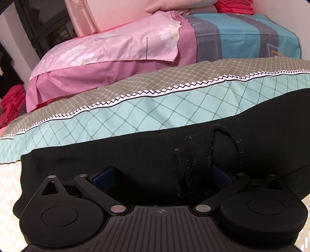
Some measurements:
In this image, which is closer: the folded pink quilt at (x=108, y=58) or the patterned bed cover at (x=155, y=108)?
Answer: The patterned bed cover.
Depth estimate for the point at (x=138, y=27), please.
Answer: 651 mm.
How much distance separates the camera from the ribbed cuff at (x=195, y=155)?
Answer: 125 mm.
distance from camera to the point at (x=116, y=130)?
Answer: 201 mm.
